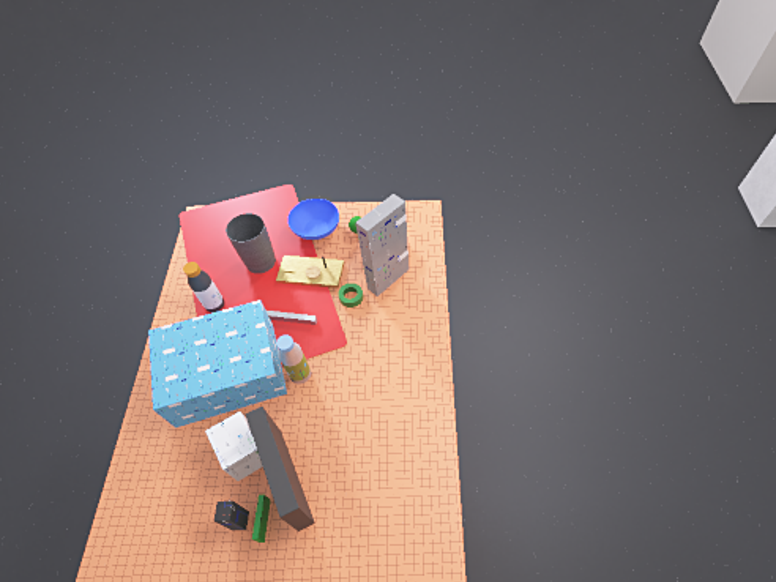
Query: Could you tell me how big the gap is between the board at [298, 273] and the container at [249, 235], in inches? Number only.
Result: 0.7
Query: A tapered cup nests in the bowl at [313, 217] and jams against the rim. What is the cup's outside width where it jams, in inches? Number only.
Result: 4.8
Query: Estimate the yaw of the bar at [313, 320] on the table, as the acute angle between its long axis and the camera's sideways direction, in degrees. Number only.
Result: 10
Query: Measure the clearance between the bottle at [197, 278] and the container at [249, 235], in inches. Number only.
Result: 3.3
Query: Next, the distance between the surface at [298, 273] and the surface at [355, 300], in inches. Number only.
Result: 6.2
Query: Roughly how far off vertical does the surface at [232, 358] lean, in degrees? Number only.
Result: 90
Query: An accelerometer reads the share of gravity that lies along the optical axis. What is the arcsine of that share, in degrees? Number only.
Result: 55
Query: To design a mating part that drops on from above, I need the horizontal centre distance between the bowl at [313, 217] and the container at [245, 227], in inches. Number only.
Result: 6.3
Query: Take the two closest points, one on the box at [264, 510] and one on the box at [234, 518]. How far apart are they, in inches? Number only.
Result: 1.0
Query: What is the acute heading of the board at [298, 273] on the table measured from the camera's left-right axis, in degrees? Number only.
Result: 8
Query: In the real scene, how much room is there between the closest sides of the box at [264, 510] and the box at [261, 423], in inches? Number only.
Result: 1.1
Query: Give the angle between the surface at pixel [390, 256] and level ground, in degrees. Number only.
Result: 90
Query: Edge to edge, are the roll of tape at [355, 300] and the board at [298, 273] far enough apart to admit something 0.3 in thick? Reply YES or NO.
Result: YES
